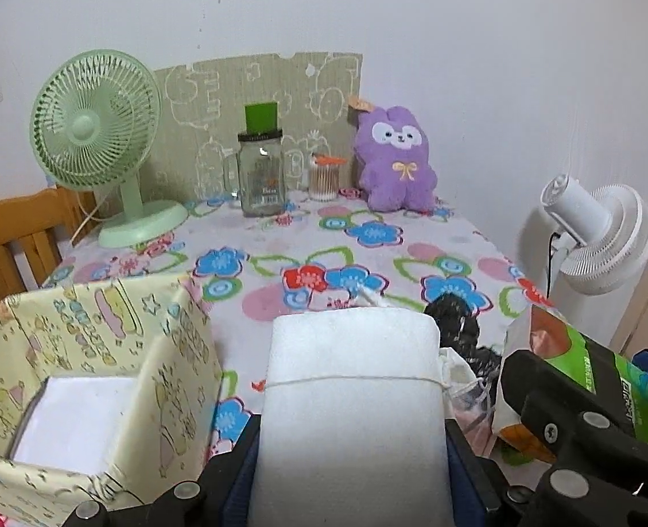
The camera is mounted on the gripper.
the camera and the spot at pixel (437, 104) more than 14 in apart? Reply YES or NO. YES
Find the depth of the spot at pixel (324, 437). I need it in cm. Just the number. 9.4
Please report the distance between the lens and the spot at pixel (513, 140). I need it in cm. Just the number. 70.4
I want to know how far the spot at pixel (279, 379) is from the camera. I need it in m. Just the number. 0.114
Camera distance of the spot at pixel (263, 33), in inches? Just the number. 22.1
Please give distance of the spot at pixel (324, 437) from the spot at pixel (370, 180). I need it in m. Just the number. 0.547
